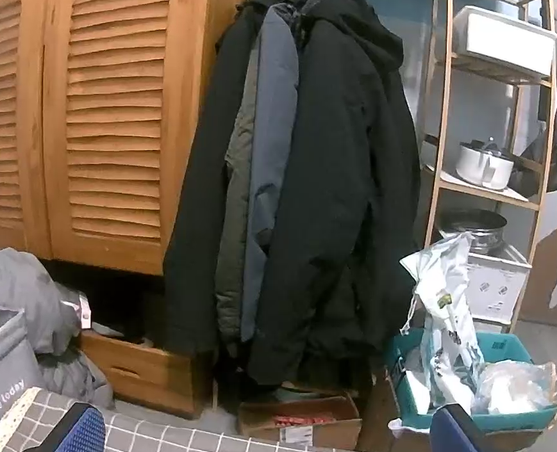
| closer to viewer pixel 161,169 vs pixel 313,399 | Pixel 161,169. |
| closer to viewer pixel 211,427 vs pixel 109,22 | Pixel 109,22. |
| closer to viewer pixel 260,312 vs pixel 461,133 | Pixel 260,312. |
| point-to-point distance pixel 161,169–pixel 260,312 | 34.2 centimetres. |
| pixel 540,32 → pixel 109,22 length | 91.3 centimetres. |
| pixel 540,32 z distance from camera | 65.8 centimetres. |
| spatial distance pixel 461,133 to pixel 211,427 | 109.8 centimetres. |
